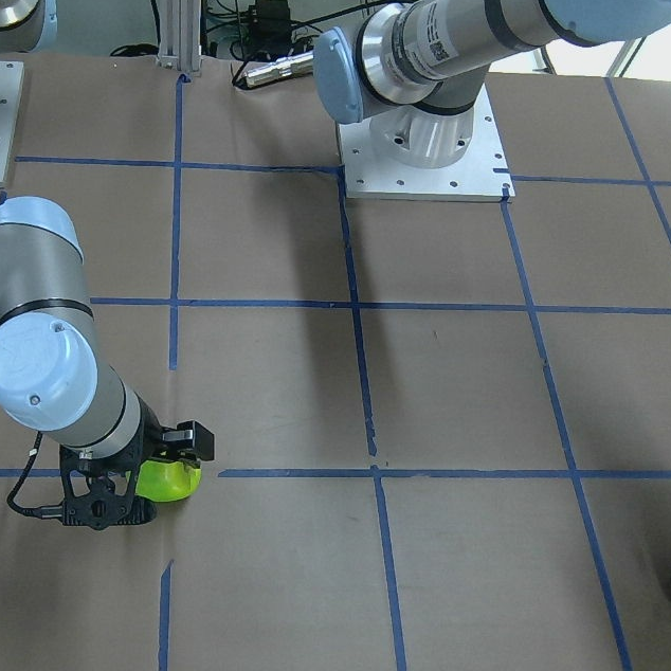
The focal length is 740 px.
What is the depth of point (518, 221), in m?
1.071
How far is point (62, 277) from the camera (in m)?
0.575
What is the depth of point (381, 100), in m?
0.895
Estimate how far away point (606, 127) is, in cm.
116.8
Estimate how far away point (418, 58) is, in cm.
80.2
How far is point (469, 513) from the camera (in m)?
0.844
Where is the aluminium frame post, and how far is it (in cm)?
(180, 48), 116.0 cm
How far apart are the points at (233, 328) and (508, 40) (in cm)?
44.7
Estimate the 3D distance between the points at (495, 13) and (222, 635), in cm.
66.3
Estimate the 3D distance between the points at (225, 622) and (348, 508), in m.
0.187
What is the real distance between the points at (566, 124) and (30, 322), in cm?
99.8
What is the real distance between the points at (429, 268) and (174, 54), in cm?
52.9
